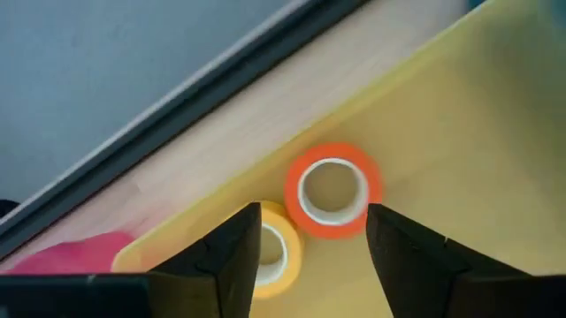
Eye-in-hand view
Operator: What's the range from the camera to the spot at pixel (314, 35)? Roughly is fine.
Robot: I'd estimate 0.18 meters.
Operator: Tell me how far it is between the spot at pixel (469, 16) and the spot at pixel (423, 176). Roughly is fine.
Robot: Somewhere around 0.10 meters.
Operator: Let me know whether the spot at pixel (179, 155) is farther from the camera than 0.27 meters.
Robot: No
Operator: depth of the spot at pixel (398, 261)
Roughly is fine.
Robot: I'd estimate 0.08 meters.
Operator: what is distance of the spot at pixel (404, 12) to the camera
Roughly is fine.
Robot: Approximately 0.18 meters.
